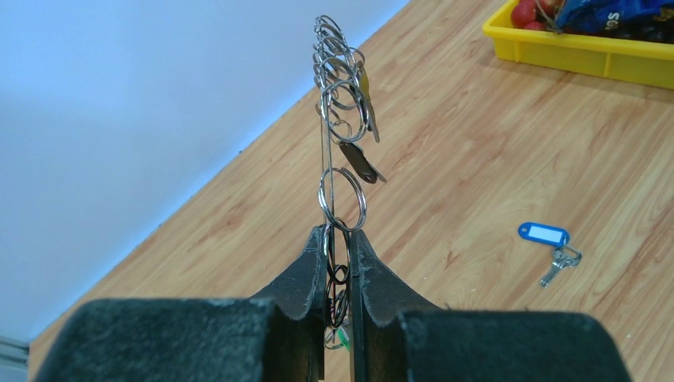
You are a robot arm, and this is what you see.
Distance between end-effector fingertips and the blue-tagged key located at [544, 234]?

30.3 centimeters

